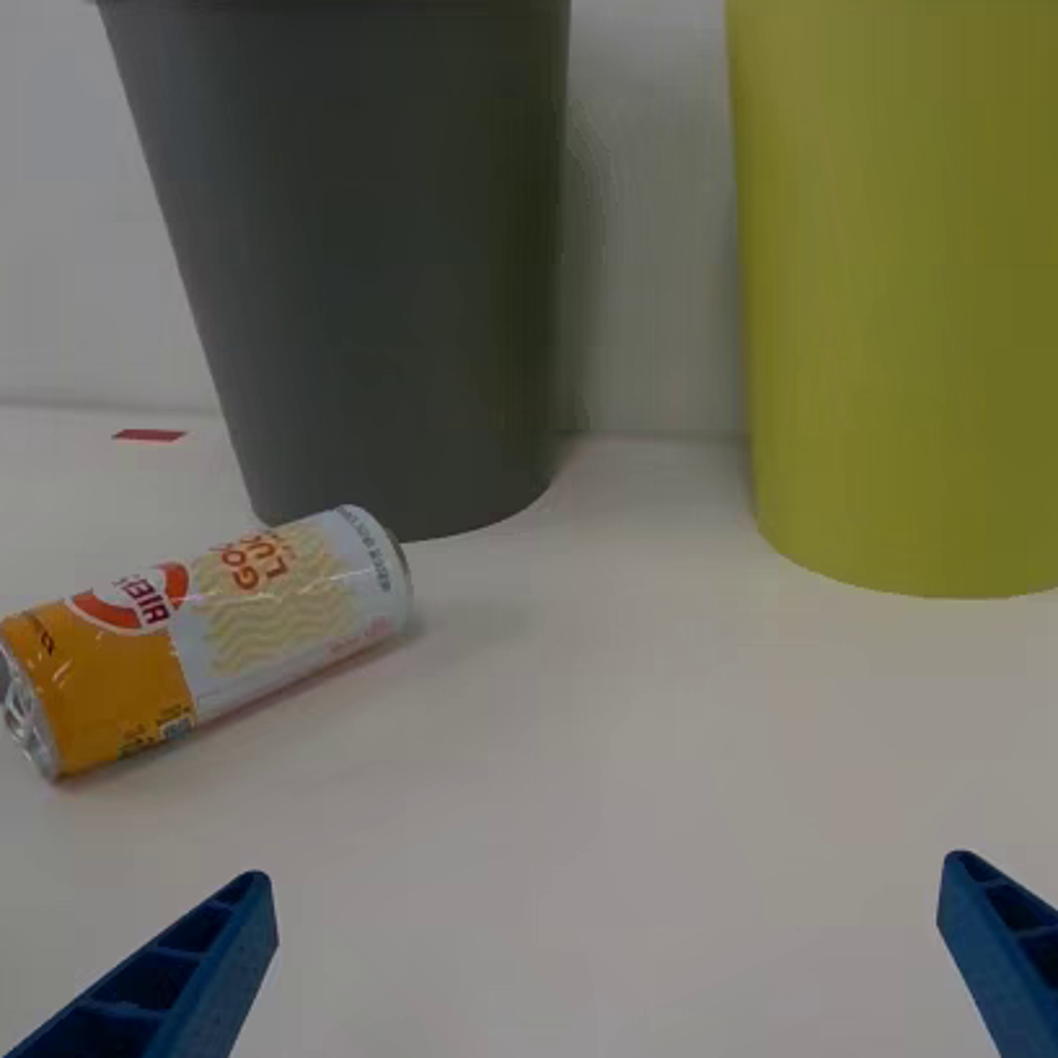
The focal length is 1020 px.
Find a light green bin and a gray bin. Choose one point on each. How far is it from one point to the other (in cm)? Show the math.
Light green bin: pixel (971, 254), depth: about 34.3 cm
Gray bin: pixel (350, 252), depth: about 40.5 cm
Gap across the image: about 22.8 cm
Depth gap = 40.5 - 34.3 = 6.2 cm
Straight-line distance = sqrt(gap across the image^2 + depth gap^2) = sqrt(22.8^2 + 6.2^2) = 23.6 cm
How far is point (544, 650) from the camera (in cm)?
38.5
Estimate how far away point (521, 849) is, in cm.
28.7
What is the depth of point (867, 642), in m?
0.384
